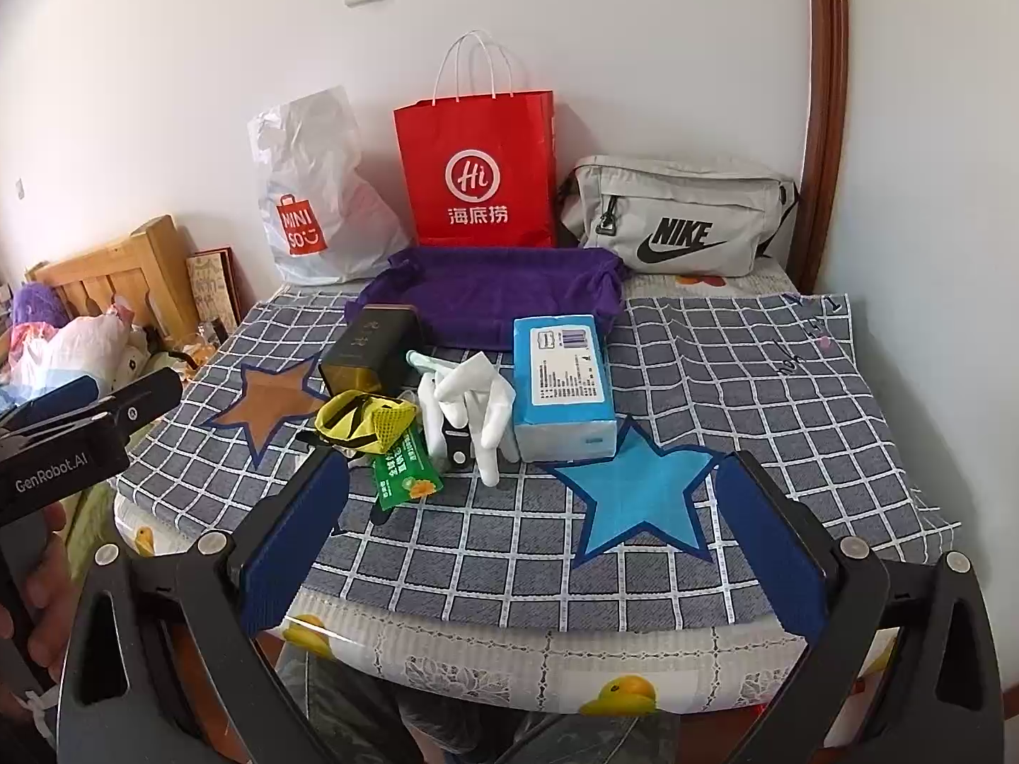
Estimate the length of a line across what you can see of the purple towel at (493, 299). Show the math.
Real size ≈ 36.0 cm
Edges: (358, 298), (621, 300)
Apparent size = sqrt((621 - 358)^2 + (300 - 298)^2) = 263 px
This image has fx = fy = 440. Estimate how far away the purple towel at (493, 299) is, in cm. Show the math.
Distance = focal length * real size / apparent size = 440 * 36.0 / 263 = 60.2 cm
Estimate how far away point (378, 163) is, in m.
0.749
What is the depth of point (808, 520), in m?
0.071
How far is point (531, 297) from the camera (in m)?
0.620
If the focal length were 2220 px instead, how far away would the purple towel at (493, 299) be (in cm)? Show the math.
Distance = focal length * real size / apparent size = 2220 * 36.0 / 263 = 303.9 cm
